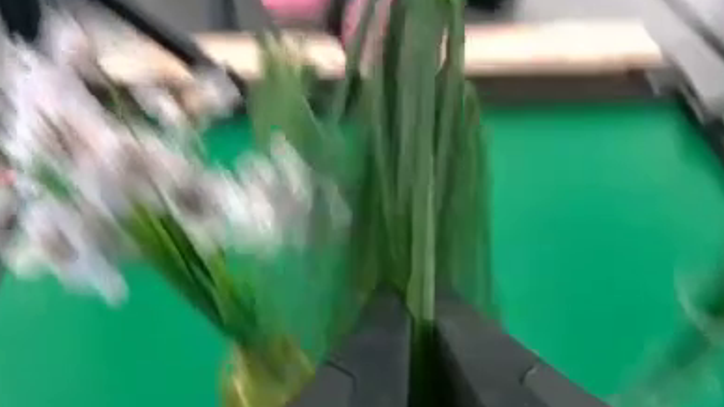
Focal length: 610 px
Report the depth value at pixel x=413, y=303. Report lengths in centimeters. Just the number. 10
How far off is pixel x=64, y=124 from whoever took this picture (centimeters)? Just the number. 20
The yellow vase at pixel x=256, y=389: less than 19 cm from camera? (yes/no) no
